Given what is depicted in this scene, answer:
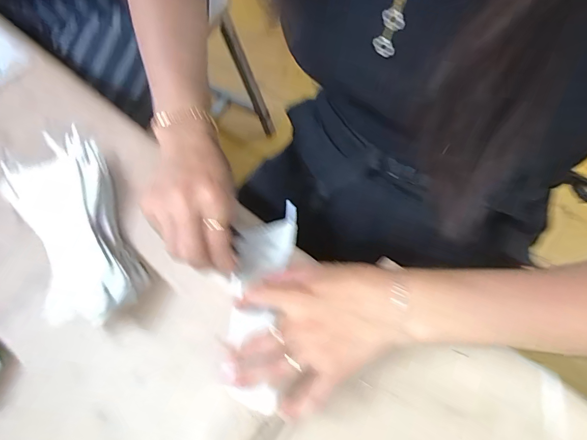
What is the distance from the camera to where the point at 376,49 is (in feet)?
0.692

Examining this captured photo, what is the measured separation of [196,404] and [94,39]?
64.3 centimetres

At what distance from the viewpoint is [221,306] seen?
32.7 centimetres

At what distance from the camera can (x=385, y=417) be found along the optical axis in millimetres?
318

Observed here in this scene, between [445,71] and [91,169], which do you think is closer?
[445,71]

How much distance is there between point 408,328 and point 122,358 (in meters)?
0.230

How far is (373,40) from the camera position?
0.689 feet

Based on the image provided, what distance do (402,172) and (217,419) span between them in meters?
0.265

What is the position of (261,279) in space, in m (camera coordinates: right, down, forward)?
(-0.029, 0.053, 0.330)

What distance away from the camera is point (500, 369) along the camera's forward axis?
1.052 ft

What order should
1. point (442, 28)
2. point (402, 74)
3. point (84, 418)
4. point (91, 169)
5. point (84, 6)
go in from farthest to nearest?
point (84, 6), point (91, 169), point (84, 418), point (402, 74), point (442, 28)

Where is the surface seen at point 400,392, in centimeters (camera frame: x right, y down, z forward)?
(9.6, 15.4, 32.4)

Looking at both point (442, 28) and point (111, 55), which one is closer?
point (442, 28)

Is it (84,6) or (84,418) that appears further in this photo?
(84,6)

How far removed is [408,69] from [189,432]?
0.303 metres

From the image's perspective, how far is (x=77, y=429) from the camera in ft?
0.953

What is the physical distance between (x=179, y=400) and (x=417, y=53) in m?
0.302

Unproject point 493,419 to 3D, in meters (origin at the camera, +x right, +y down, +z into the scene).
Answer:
(0.170, 0.171, 0.307)

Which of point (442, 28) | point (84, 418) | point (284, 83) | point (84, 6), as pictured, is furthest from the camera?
point (284, 83)

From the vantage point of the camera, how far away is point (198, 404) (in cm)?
29.6

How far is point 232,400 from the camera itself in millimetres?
297

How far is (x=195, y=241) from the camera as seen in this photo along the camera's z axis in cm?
28.4

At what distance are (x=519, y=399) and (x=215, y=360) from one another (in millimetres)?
261
